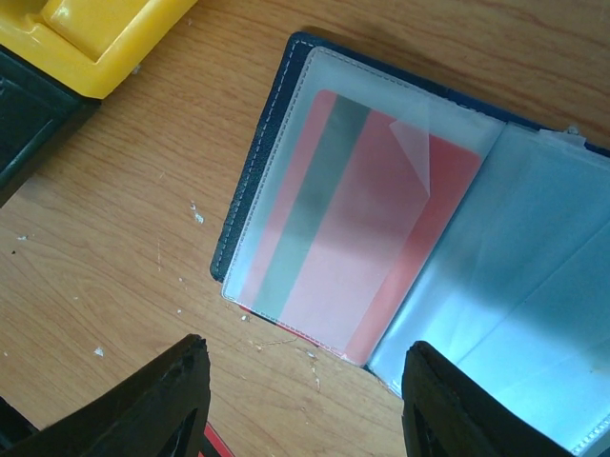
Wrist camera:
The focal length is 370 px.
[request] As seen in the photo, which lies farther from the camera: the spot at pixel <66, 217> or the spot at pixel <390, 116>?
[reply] The spot at pixel <66, 217>
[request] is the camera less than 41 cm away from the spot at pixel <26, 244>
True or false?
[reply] True
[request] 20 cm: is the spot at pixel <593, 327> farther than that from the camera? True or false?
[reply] False
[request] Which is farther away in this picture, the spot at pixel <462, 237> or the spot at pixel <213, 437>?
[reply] The spot at pixel <213, 437>
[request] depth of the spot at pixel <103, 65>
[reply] Approx. 12.9 cm
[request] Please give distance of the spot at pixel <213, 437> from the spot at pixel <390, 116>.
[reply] Approx. 17.6 cm
